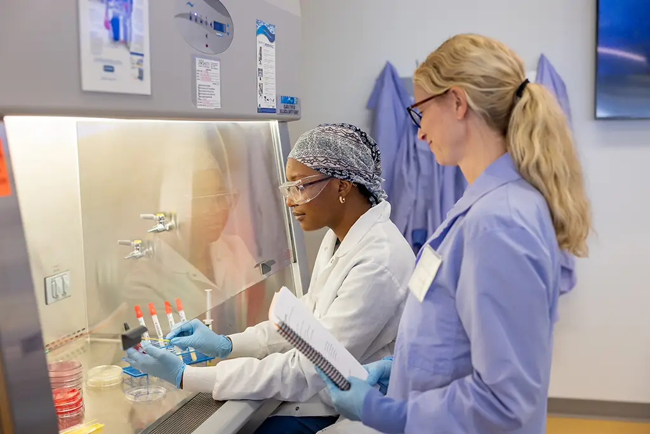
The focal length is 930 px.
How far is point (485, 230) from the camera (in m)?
1.713
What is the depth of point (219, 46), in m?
2.253
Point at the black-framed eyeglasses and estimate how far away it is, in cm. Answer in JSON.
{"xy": [416, 111], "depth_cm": 192.9}
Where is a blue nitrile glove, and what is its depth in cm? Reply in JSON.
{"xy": [200, 339], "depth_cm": 228.6}
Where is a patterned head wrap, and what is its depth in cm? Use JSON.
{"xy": [343, 156], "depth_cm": 239.4}
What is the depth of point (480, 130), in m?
1.806
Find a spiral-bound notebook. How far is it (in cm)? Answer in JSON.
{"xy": [313, 340], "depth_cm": 184.0}
